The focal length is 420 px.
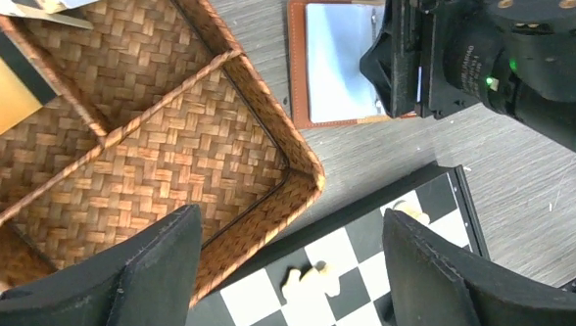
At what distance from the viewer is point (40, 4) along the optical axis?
0.239 meters

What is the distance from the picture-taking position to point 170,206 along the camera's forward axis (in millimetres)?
333

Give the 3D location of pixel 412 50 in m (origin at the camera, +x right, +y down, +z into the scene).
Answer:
(0.081, -0.073, 0.271)

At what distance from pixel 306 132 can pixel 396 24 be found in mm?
126

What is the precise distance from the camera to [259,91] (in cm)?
28.4

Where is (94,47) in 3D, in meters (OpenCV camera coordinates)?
(-0.140, -0.084, 0.307)

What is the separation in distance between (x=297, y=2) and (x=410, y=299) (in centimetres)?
29.2

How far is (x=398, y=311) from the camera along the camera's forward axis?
4.86 inches

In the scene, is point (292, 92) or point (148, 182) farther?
point (292, 92)

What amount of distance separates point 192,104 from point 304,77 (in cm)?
9.5

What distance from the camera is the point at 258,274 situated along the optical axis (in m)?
0.321

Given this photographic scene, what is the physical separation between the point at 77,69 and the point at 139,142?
0.067 metres

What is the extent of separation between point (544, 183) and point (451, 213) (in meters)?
0.157

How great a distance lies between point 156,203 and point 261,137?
97mm

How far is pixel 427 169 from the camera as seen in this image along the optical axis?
38.9 centimetres

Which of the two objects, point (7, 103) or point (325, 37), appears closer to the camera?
point (7, 103)

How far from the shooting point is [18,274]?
259 mm

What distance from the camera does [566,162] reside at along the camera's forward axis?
459 millimetres

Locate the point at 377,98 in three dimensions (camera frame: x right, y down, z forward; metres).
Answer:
(0.081, -0.058, 0.378)

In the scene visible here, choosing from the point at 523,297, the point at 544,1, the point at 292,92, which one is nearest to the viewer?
the point at 523,297

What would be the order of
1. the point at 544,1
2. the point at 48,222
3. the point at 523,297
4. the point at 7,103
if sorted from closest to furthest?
the point at 523,297, the point at 544,1, the point at 7,103, the point at 48,222

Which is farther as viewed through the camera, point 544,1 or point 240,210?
point 240,210

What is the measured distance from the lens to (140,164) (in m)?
0.324
